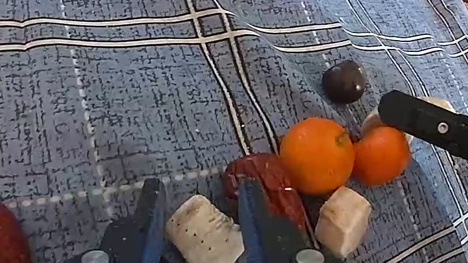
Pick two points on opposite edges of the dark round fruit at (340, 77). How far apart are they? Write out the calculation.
Actual span ~ 2.5 cm
Opposite edges: (333, 64), (354, 102)
Span in pixels = sqrt((354 - 333)**2 + (102 - 64)**2) = 43 px
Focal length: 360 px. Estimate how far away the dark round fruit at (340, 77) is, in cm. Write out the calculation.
Depth = focal length * actual span / span in pixels = 360 * 2.5 / 43 = 20.9 cm
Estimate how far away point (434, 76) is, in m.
0.269
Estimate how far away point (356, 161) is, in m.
0.163
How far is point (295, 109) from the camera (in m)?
0.187
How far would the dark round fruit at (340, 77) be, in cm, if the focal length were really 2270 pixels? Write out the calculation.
Depth = focal length * actual span / span in pixels = 2270 * 2.5 / 43 = 132.0 cm
